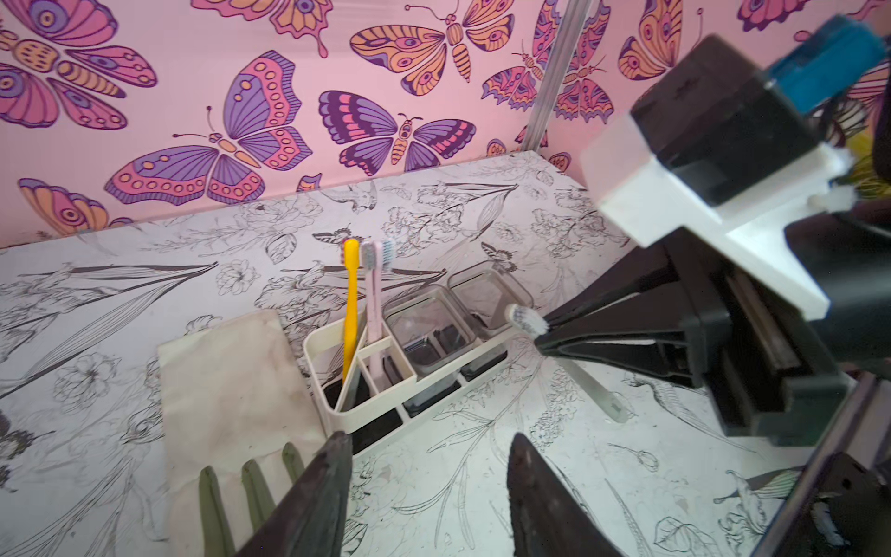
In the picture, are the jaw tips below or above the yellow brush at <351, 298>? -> below
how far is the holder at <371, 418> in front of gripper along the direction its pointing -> approximately 11.3 centimeters
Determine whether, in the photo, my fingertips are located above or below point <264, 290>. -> below
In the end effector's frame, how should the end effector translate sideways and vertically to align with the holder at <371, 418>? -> 4.8 centimeters left / 12.4 centimeters down
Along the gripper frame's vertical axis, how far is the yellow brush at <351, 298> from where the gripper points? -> 5.2 centimeters down
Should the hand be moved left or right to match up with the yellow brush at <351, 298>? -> left
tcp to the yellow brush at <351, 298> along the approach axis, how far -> approximately 16.8 centimeters
